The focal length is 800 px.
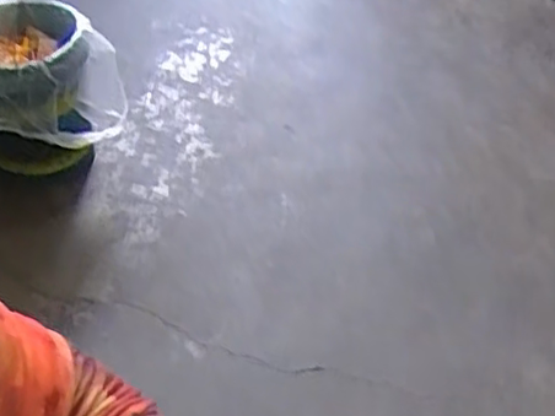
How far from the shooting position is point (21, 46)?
1765mm

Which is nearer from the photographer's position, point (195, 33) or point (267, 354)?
point (267, 354)

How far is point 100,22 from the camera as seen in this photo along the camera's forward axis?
242.5cm

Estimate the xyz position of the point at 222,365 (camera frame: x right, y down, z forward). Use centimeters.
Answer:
(-10.9, 31.4, 157.7)

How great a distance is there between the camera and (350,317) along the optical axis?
1.855m

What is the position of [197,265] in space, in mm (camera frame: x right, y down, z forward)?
(-182, 130, 1790)

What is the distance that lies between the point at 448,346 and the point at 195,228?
0.623 m

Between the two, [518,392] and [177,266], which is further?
[177,266]

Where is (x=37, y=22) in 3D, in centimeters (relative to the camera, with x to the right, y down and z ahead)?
(-55.3, -42.6, 184.7)

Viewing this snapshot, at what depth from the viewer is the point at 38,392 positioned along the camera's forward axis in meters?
0.309

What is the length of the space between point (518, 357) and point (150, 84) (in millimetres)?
1186

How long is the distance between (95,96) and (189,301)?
1.877 ft

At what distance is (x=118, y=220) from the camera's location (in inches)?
74.90

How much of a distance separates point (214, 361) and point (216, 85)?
95.6 centimetres

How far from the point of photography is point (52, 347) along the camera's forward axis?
33.3cm

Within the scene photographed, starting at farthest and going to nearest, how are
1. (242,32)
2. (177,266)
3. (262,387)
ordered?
(242,32) > (177,266) > (262,387)

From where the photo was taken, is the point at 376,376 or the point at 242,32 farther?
the point at 242,32

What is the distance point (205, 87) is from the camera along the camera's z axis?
7.366ft

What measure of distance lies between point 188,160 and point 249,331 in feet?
1.830

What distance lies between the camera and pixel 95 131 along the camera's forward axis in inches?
72.44

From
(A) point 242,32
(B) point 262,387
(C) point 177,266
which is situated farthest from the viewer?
(A) point 242,32

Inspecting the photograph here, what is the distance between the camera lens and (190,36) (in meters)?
2.348

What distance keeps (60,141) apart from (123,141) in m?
0.262
